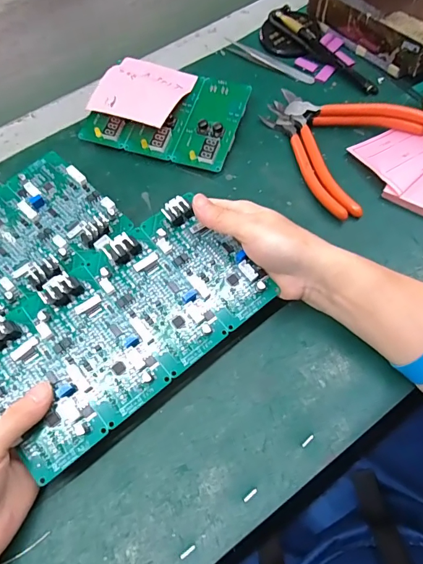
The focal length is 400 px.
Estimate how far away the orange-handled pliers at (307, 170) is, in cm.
37.4
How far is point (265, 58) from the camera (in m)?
0.438
